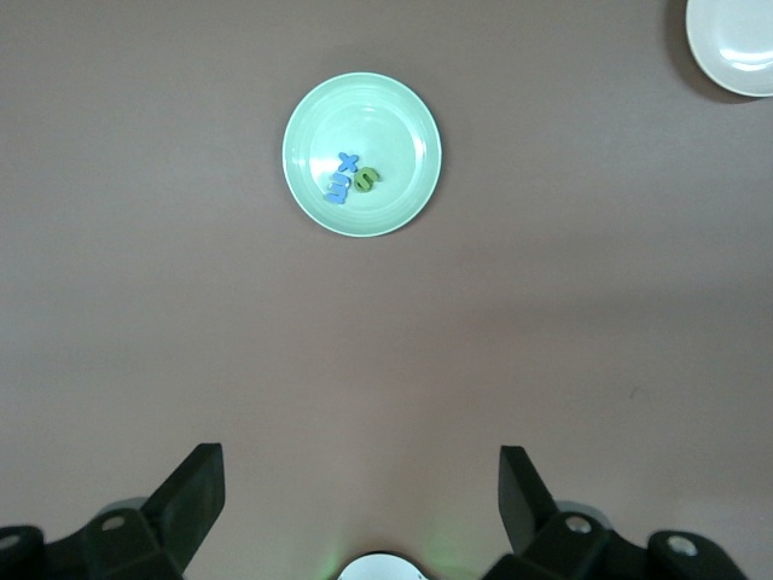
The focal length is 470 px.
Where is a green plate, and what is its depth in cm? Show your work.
Pixel: (400, 121)
Endpoints: (361, 73), (361, 237)
Apparent span = 237 - 73 = 164 px
Actual span ≈ 20.1 cm
Depth = focal length · actual span / apparent span = 470 · 20.1 / 164 = 57.6 cm
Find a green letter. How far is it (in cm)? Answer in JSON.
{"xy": [367, 179], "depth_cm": 60.5}
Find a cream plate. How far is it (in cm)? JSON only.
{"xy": [737, 48], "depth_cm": 55.9}
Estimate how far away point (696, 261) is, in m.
0.619
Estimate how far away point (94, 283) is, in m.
0.660
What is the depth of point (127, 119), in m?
0.611
